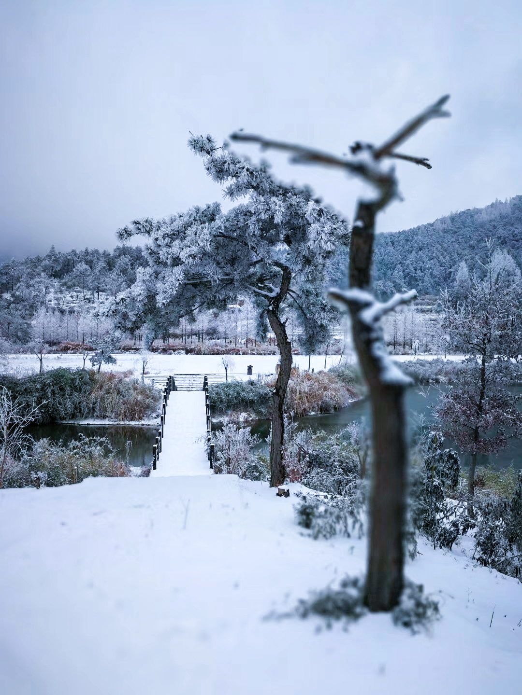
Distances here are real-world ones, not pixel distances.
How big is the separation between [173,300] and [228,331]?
27.8 metres

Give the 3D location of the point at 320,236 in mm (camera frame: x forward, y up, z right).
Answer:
(5004, 1542, 826)

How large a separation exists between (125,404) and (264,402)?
627 cm

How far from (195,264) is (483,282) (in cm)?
708

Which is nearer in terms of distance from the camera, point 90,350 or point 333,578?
point 333,578

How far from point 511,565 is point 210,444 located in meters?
6.83

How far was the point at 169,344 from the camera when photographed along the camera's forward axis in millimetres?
32906

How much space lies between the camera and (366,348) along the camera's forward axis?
1553 millimetres

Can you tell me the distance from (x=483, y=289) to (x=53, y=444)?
505 inches

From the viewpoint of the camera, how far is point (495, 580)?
12.8 ft

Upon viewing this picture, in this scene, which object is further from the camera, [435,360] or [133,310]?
[435,360]

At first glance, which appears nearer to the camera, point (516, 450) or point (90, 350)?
point (516, 450)

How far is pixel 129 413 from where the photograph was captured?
1575 centimetres

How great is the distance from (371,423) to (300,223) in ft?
14.9

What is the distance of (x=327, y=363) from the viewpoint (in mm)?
25281

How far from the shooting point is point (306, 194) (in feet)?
18.0

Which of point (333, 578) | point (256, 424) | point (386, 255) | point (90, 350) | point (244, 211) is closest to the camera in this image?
point (333, 578)

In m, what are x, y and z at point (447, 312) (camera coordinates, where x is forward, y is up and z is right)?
(8.60, 0.85, 4.43)

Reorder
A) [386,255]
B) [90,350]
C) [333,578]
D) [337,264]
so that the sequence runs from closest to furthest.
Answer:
[333,578] → [337,264] → [90,350] → [386,255]

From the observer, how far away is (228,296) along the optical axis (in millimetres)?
6922

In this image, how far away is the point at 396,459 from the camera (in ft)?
4.85

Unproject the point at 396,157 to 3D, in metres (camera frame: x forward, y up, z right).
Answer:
(2.03, 1.07, 0.76)

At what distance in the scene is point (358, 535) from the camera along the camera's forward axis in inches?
129
